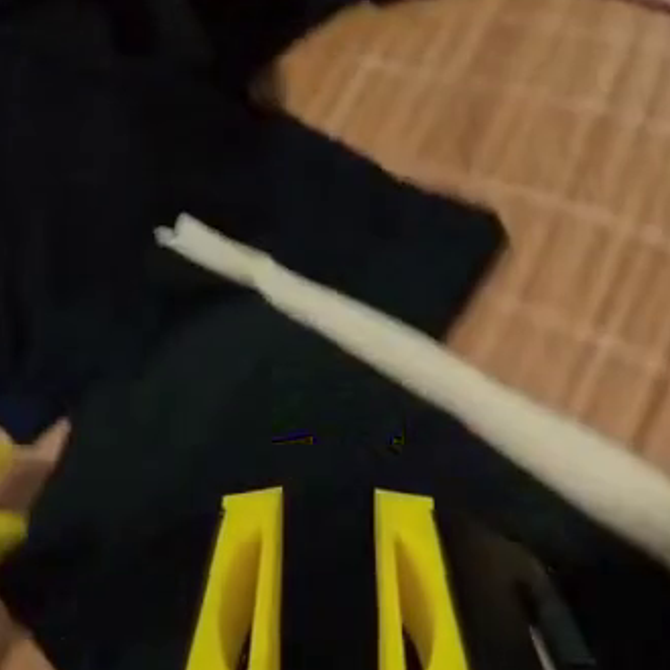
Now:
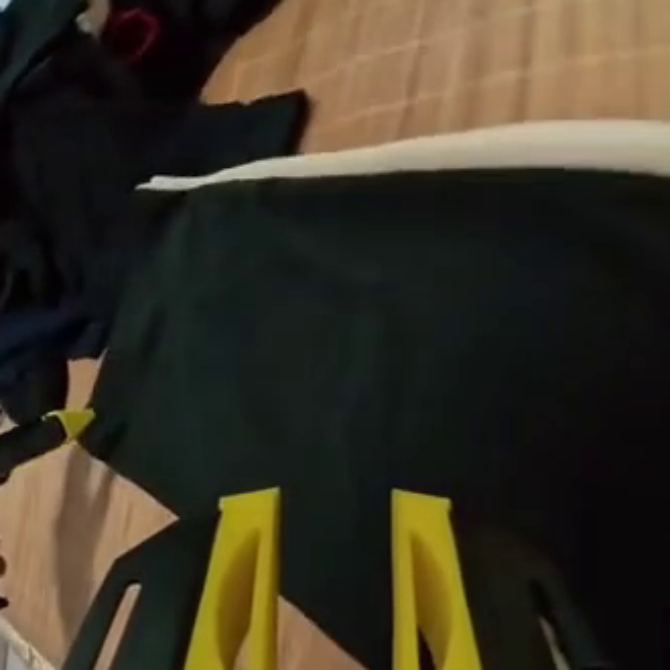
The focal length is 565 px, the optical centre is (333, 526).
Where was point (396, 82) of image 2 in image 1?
[657, 313]
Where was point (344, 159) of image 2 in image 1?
[586, 482]
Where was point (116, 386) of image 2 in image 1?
[78, 562]
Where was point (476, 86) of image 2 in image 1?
out of view
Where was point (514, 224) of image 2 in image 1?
out of view
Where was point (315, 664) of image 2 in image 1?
out of view
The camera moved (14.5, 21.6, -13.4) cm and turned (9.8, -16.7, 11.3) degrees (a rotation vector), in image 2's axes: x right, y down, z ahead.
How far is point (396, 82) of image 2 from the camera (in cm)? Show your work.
In image 1: (657, 313)
Lens distortion: too large to triangulate
Estimated depth ≈ 32.2 cm
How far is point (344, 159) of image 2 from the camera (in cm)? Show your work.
In image 1: (586, 482)
Lens distortion: too large to triangulate
Estimated depth ≈ 30.6 cm
